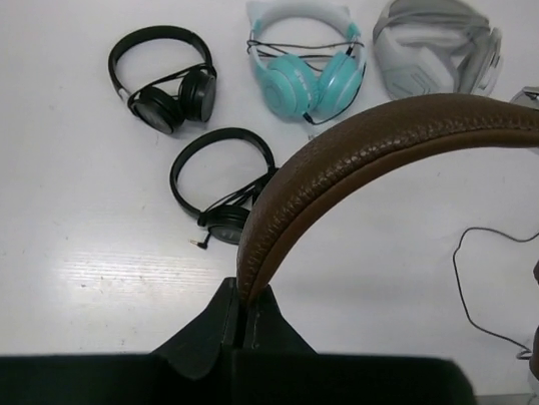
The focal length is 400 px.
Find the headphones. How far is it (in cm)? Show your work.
Pixel: (162, 110)
Endpoints: (118, 93), (212, 63)
Apparent size = √((212 - 118)² + (93 - 63)²) = 99 px
True size ≈ 14.0 cm
Distance = focal length × true size / apparent size = 400 × 14.0 / 99 = 56.6 cm
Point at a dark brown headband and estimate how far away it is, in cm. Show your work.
Pixel: (390, 135)
Endpoints: (242, 239), (509, 104)
Apparent size = √((509 - 242)² + (239 - 104)²) = 299 px
True size ≈ 7.9 cm
Distance = focal length × true size / apparent size = 400 × 7.9 / 299 = 10.6 cm
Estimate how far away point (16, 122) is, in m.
0.544
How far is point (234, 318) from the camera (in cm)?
10.4
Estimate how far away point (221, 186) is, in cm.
57.1
